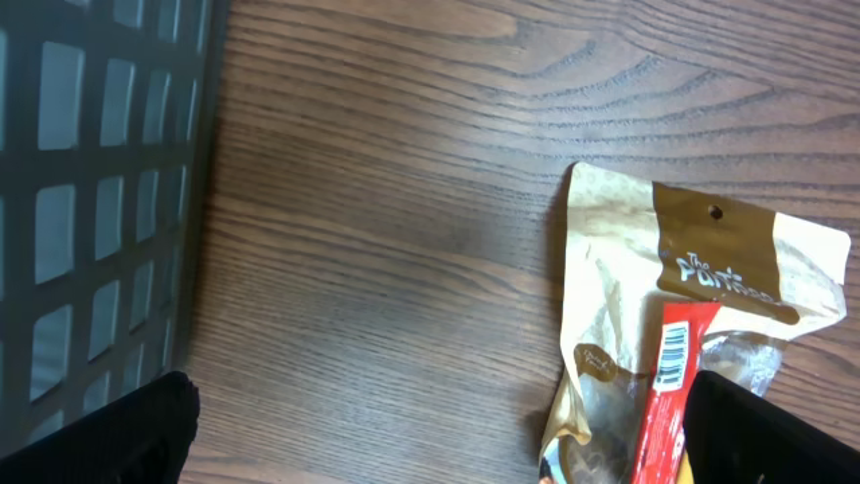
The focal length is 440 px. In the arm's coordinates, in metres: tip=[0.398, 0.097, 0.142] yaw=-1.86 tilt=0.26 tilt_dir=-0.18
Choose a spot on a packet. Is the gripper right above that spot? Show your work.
Packet: at (669, 244)
Going straight down, the gripper lands at: (438, 251)
Gap right in the image ≈ 0.113 m
Gap up in the image ≈ 0.011 m
Image right, in the arm's axes = (cos(yaw), sin(yaw)) = (cos(-1.86), sin(-1.86)) = (-0.285, -0.958)
Image up, in the arm's axes = (-sin(yaw), cos(yaw)) = (0.958, -0.285)
Move = gap right · image right + gap up · image up = 0.113 · (-0.285, -0.958) + 0.011 · (0.958, -0.285) = (-0.022, -0.111) m
Target = tip + move = (0.398, 0.097) + (-0.022, -0.111) = (0.376, -0.014) m
Length of the move = √((-0.022)² + (-0.111)²) = 0.113 m
Lined up (within 0.02 m)? 0.113 ≥ 0.02, so no
